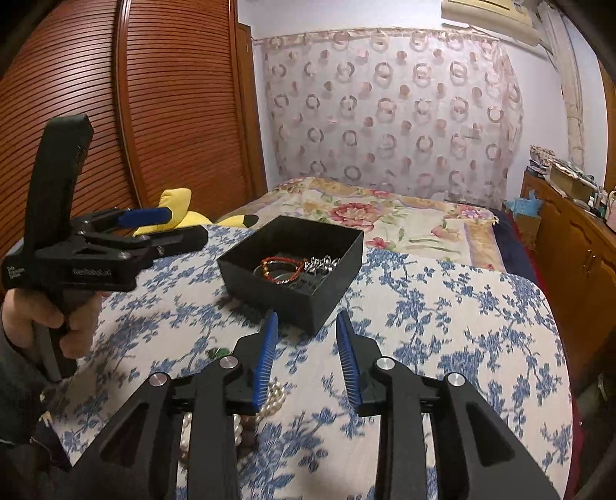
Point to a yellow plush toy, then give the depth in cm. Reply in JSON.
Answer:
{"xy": [181, 208], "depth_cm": 66.1}

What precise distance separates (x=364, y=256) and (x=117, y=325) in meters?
0.374

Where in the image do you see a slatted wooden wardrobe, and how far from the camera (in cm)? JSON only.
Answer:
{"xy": [154, 115], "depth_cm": 67.7}

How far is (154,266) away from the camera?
36.7 centimetres

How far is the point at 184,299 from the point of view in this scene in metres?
0.288

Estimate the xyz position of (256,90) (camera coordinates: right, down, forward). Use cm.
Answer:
(-48.0, -161.0, 180.5)

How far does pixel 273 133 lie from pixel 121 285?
236.1cm

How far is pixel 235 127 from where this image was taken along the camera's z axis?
1.141 metres

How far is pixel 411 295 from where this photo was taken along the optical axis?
0.261 metres

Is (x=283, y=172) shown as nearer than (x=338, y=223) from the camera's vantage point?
No

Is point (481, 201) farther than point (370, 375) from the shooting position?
Yes

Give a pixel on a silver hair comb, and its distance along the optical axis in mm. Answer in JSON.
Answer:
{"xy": [322, 264], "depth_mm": 308}

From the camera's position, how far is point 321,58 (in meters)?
1.499

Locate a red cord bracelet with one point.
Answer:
(277,265)

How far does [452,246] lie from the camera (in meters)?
0.826

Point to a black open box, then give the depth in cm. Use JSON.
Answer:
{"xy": [266, 296], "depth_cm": 23.8}

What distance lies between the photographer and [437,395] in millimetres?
62

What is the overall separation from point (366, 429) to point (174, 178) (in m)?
1.077

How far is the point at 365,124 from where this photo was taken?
1723mm

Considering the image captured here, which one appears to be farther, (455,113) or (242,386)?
(455,113)

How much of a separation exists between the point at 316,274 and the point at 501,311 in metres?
0.247

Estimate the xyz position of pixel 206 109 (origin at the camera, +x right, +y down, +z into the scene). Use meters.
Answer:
(-0.492, -0.734, 0.917)
